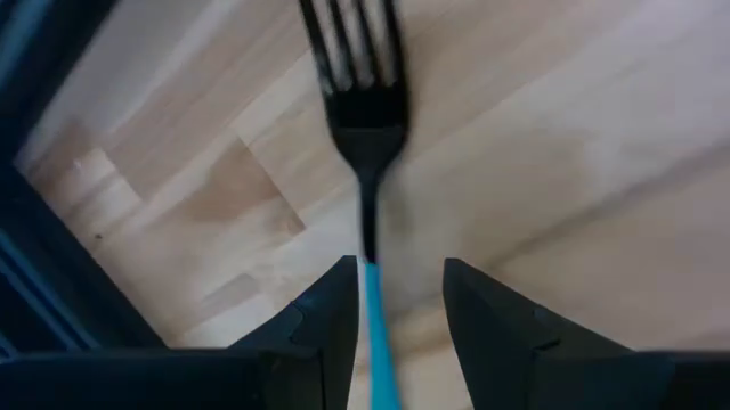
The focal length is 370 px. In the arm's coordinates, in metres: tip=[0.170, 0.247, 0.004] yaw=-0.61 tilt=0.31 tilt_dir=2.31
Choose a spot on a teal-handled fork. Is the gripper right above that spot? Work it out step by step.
Teal-handled fork: pixel (367, 126)
Going straight down, the gripper lands at: (410, 257)
Gap right in the image: about -0.013 m
Gap up in the image: about 0.042 m
Image right, in the arm's axes = (cos(yaw), sin(yaw)) = (cos(-0.61), sin(-0.61)) = (0.820, -0.573)
Image up, in the arm's axes = (-sin(yaw), cos(yaw)) = (0.573, 0.820)
Move = gap right * image right + gap up * image up = -0.013 * (0.820, -0.573) + 0.042 * (0.573, 0.820) = (0.013, 0.042) m
Goal = tip + move = (0.170, 0.247) + (0.013, 0.042) = (0.183, 0.289) m
Length of the move = sqrt(0.013^2 + 0.042^2) = 0.044 m
Lined up (within 0.02 m)? 0.044 >= 0.02, so no
